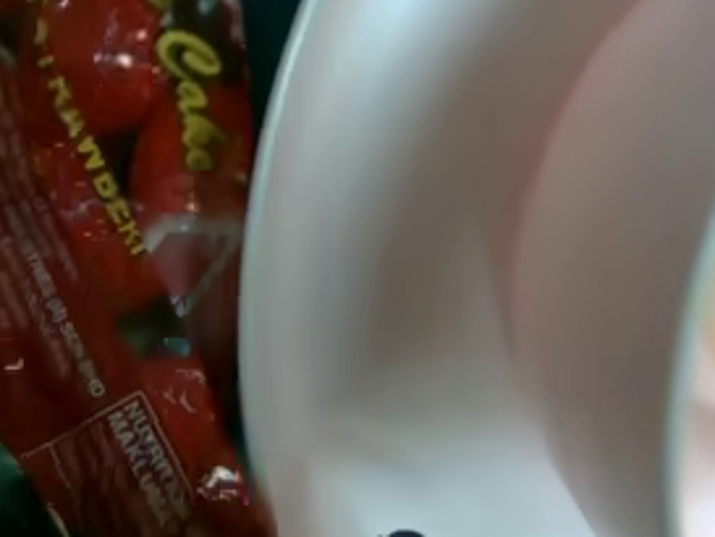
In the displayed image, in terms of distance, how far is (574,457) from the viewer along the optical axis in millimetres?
127

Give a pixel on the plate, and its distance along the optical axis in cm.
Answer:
(407,396), 11.6 cm

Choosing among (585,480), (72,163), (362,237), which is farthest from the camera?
(585,480)

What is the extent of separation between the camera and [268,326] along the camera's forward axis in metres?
0.098

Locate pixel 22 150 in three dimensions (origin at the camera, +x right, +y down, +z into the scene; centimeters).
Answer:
(-3.4, -1.2, 8.3)

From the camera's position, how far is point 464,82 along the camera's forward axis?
0.364 ft

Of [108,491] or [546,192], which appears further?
[546,192]

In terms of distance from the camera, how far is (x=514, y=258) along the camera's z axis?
123 mm

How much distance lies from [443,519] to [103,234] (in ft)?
0.210

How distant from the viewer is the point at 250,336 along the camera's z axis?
9.6 centimetres

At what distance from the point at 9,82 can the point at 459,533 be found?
0.279ft

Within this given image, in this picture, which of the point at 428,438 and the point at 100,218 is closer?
the point at 100,218

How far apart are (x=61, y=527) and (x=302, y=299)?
0.037m

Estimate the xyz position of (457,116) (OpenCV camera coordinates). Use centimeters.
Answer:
(1.2, -1.9, 11.2)

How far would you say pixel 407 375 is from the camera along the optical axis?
0.378 feet

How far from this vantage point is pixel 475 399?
12.3cm

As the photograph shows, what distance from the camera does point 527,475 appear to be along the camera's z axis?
13.0 cm

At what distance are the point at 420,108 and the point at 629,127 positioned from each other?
0.030 meters

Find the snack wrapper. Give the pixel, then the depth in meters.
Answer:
(103, 292), 0.088 meters
